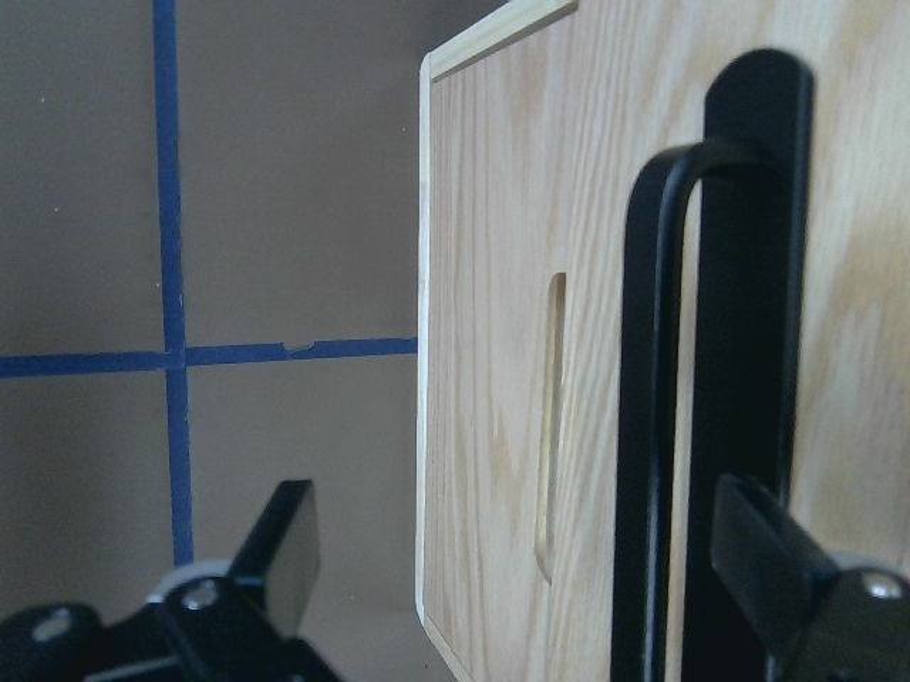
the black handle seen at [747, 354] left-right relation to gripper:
Right.
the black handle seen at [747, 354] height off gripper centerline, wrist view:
Up: 1.3 inches.
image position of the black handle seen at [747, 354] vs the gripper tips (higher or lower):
Higher.
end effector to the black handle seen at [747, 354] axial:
0.6 inches.
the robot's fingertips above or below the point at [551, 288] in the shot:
Below.
